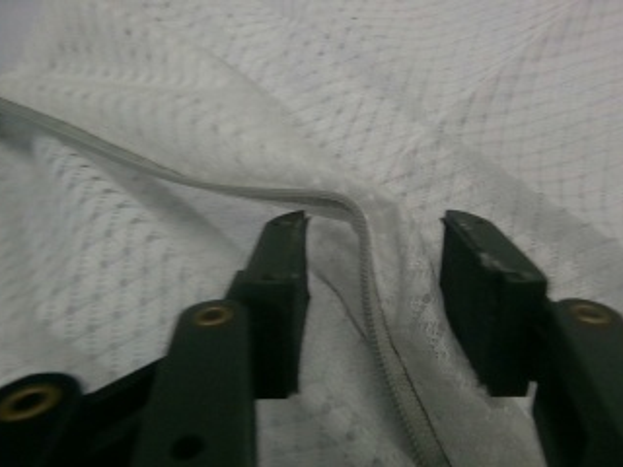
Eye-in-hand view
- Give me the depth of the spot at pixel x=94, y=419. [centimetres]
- Along the camera's viewing axis, the spot at pixel x=94, y=419 is 6.3 cm out.
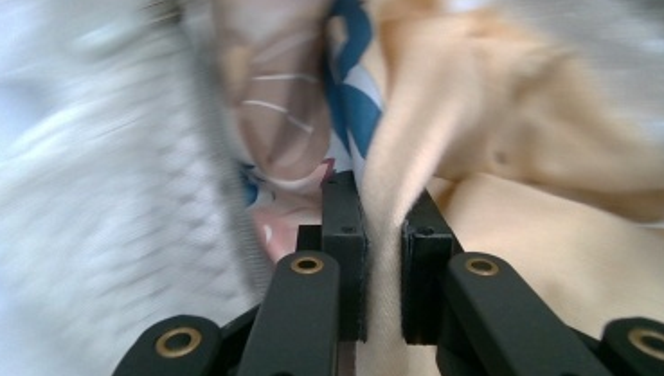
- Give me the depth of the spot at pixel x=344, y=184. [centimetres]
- Along the camera's viewing axis, the spot at pixel x=344, y=184 is 10.2 cm out.
